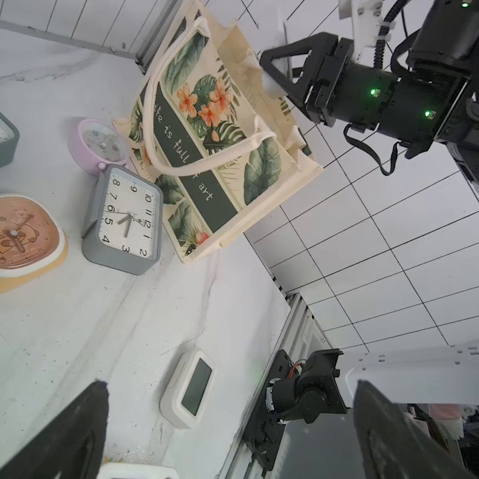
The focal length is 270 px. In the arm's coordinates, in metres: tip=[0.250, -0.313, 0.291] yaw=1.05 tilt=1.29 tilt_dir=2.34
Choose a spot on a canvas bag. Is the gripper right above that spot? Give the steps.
Canvas bag: pixel (213, 137)
Spot straight below the gripper: (14, 449)
Offset right in the image ≈ 0.059 m
Offset up in the image ≈ 0.337 m
Image right, in the arm's axes = (cos(yaw), sin(yaw)) = (cos(1.05), sin(1.05)) = (0.498, 0.867)
Image up, in the arm's axes = (-sin(yaw), cos(yaw)) = (-0.867, 0.498)
Move = offset right × image right + offset up × image up = 0.059 × (0.498, 0.867) + 0.337 × (-0.867, 0.498) = (-0.263, 0.219) m
Target = tip + move = (0.250, -0.313) + (-0.263, 0.219) = (-0.013, -0.094) m
Distance to move = √((-0.263)² + 0.219²) = 0.342 m
Lined up (within 0.02 m)? 0.342 ≥ 0.02, so no
